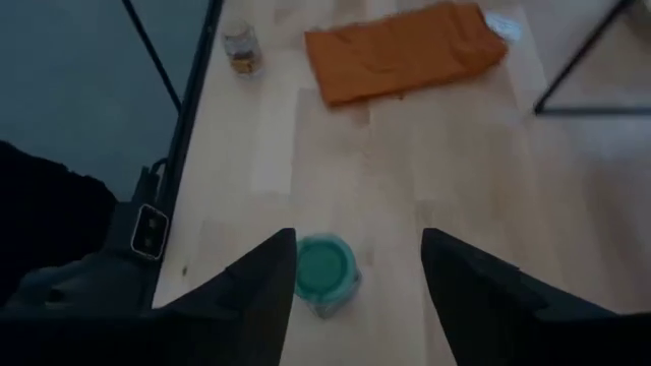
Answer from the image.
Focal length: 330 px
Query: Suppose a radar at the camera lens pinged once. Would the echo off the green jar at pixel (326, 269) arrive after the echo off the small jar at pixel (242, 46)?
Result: no
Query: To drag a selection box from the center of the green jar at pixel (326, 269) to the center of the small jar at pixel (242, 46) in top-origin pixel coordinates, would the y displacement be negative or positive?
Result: negative
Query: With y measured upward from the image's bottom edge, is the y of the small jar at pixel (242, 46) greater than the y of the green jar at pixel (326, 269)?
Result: yes
